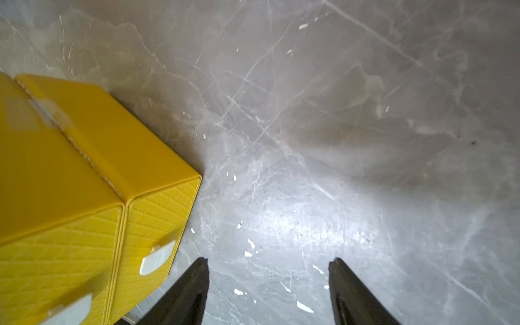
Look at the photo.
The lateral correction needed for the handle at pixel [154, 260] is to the left.
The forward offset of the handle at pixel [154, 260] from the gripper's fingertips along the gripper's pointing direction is 3 inches.
